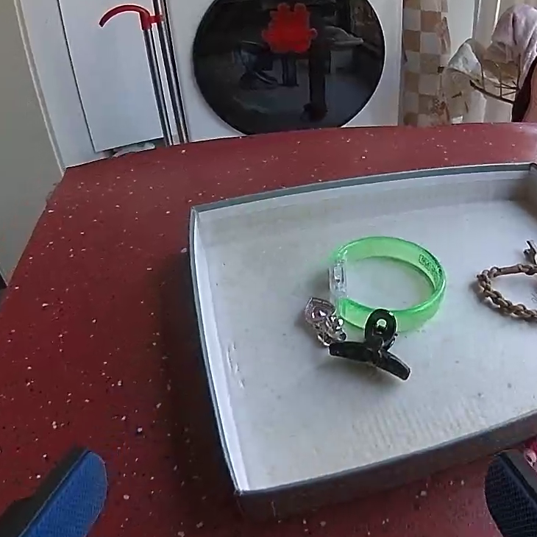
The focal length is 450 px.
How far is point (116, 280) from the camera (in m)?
0.309
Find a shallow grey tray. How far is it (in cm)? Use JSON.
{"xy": [315, 429], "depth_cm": 21.5}
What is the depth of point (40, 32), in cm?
67.7
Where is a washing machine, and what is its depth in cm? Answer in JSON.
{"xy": [282, 5], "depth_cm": 90.1}
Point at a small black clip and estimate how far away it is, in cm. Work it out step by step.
Location: (380, 330)
Endpoints: (367, 363), (386, 310)
Size in pixels = √((386 - 367)² + (363 - 310)²) = 56 px
Actual size ≈ 3.0 cm
Distance from the camera = focal length · actual size / size in pixels = 450 · 3.0 / 56 = 24.1 cm
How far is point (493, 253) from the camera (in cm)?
29.9
